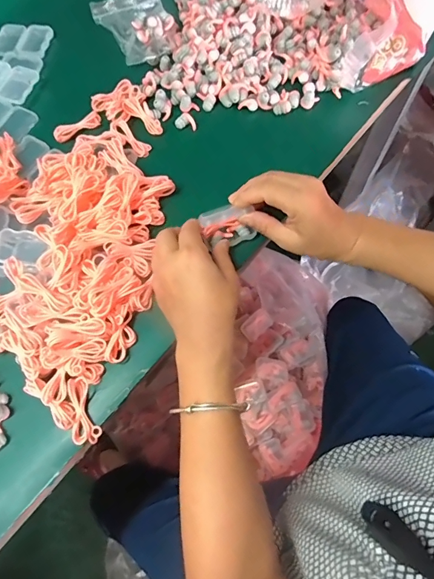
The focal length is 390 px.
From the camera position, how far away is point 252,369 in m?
0.65

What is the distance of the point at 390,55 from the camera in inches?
18.32

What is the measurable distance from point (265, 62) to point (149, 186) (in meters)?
0.22

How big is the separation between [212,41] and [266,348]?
45.1cm

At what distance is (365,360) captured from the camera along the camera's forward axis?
0.56 metres

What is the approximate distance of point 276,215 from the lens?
0.39 meters

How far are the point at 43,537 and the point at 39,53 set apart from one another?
40.60 inches

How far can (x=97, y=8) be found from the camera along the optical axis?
1.774ft

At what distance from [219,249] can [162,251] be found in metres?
0.06

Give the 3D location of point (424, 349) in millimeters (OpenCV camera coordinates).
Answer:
(599, 175, 1145)

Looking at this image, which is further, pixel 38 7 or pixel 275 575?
pixel 38 7

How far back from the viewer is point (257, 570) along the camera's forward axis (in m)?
0.28

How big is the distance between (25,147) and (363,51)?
0.41 metres

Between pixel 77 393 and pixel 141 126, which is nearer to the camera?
pixel 77 393

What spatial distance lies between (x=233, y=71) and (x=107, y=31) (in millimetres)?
192

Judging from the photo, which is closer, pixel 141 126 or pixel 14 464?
pixel 14 464

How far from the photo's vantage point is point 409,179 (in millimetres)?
909

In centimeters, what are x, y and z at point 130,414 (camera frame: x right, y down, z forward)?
(-15.0, 21.7, 66.8)

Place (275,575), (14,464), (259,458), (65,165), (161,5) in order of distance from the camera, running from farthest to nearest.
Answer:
(259,458) > (161,5) > (65,165) > (14,464) > (275,575)

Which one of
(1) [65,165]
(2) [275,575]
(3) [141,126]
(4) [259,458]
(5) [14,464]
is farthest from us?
(4) [259,458]

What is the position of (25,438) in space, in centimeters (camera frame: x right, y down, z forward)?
(-17.5, 13.7, 34.9)

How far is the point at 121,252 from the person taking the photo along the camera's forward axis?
39.4cm

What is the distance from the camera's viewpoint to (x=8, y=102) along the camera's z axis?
0.49 meters
